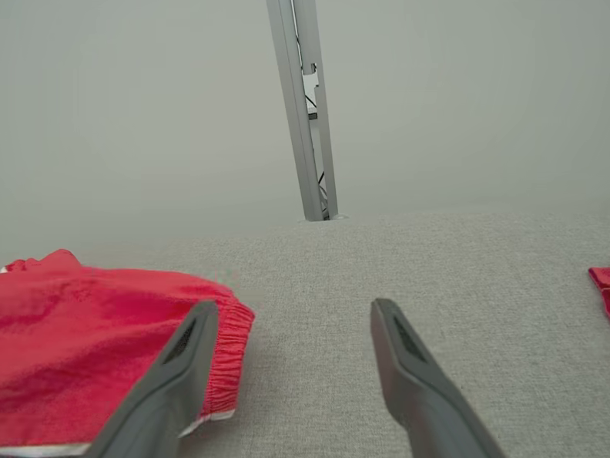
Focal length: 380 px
### what is distance between the grey cushion at pixel column 327, row 431 and point column 361, row 113
I need it in centimetres.
56.6

### Please report the distance between the lens and the red shorts at pixel column 11, row 355. I need it in centimetres.
18.8

### What's the range from the camera to the grey cushion at pixel column 327, row 431 in centimetres?
18.3

### At what distance from the camera does point column 195, row 380 appear in centimetres?
7.9

### What's the distance to point column 561, row 49 from the camera position in centimetres?
59.2

### depth from camera for point column 361, row 113
I need it in centimetres.
66.1

